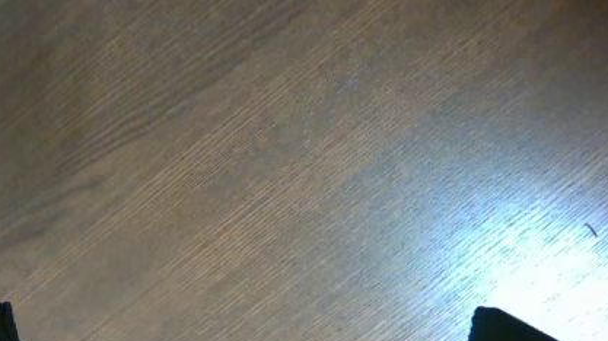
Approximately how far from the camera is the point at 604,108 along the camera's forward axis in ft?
1.04

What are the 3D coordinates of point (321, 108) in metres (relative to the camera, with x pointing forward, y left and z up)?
(0.302, -0.010, 0.039)

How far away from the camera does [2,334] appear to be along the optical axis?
84mm

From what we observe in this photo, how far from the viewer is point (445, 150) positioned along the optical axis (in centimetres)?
31.0

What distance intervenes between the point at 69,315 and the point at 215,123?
160 mm

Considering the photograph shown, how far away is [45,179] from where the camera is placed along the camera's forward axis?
29.0 centimetres

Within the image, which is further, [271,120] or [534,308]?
[534,308]

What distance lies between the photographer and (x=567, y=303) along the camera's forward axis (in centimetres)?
32.2

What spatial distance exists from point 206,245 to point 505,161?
0.640ft

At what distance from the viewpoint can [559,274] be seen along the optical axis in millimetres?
320

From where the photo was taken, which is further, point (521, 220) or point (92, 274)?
point (521, 220)

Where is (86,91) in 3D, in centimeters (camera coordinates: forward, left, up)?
(28.9, 14.1, 5.2)

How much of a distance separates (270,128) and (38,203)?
160 millimetres

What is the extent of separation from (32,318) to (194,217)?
12.9 cm

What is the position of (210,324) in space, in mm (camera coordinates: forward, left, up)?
(304, 61, -100)

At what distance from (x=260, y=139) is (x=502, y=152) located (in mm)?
151

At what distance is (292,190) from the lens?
0.996 ft

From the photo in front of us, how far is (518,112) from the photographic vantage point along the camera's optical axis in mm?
312

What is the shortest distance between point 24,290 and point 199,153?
0.488 ft

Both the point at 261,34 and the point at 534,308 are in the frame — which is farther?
the point at 534,308

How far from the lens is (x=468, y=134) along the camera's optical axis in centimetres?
31.1
